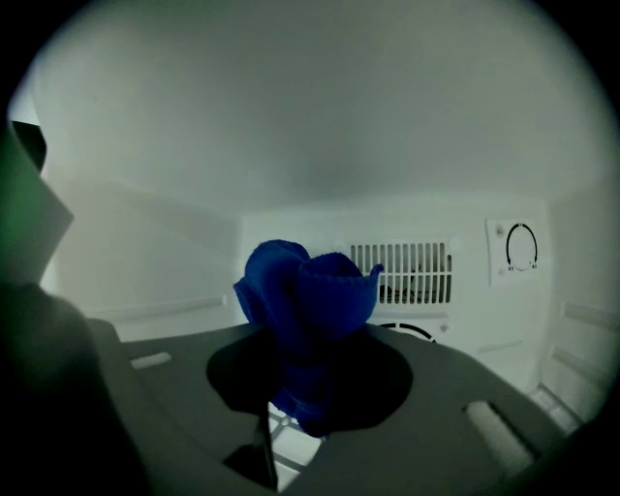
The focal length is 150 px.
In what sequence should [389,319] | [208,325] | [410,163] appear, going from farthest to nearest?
[208,325]
[389,319]
[410,163]

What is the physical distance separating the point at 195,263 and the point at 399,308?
0.607 ft

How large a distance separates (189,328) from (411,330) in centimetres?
19.5

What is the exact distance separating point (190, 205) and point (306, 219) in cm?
11.3

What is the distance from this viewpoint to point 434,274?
0.088 m

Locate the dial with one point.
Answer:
(520, 248)

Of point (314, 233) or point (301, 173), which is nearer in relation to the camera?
point (301, 173)

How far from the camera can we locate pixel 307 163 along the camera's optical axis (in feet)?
0.256

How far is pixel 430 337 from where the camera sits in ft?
0.261

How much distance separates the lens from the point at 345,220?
11.8 centimetres

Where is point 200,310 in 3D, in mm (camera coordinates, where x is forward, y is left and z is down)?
(120, 114, 67)

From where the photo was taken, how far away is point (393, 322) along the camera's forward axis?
0.094m

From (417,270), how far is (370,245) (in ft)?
0.132

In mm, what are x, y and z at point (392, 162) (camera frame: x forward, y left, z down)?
(72, -46, -48)

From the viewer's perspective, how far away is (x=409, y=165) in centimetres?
7.1

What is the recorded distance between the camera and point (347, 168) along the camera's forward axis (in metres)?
0.081

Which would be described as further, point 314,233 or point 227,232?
point 227,232

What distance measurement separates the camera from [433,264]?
0.295ft
